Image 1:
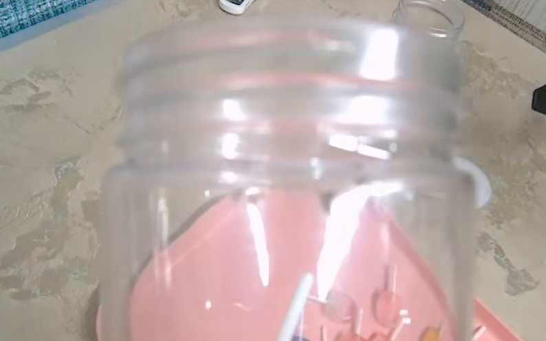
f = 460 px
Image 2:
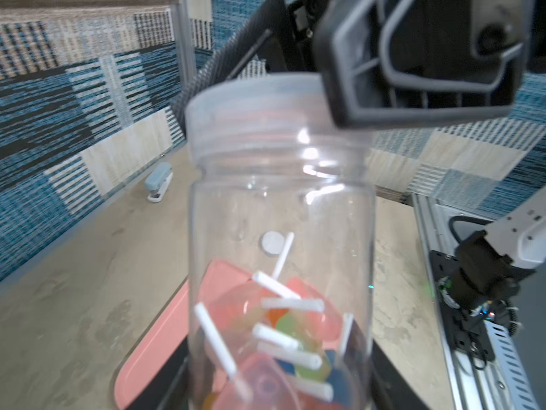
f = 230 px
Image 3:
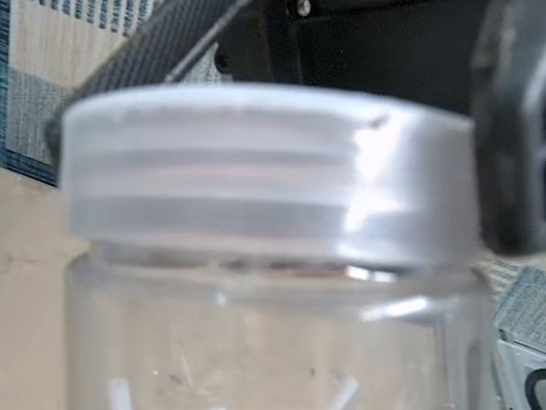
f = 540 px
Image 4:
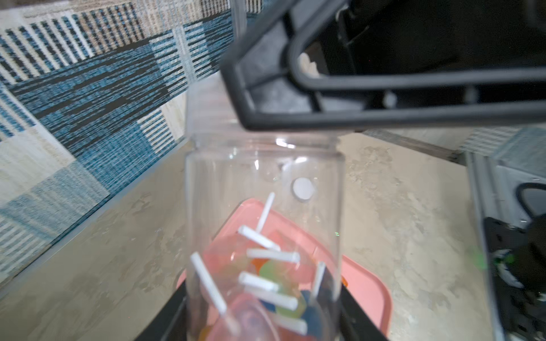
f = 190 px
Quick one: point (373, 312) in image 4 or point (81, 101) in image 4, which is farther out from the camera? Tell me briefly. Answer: The farther one is point (81, 101) in image 4.
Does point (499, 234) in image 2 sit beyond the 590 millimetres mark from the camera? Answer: no
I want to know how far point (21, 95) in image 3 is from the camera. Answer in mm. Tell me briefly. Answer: About 697 millimetres.
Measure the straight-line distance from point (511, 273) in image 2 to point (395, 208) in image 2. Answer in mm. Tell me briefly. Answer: Estimated: 300 millimetres.
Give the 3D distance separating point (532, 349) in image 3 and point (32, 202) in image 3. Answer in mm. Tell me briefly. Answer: About 660 millimetres.
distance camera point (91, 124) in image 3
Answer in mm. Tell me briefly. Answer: Point (91, 124) in image 3 sits about 64 millimetres away.
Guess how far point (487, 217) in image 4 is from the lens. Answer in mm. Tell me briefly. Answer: The camera is 386 millimetres from point (487, 217) in image 4.
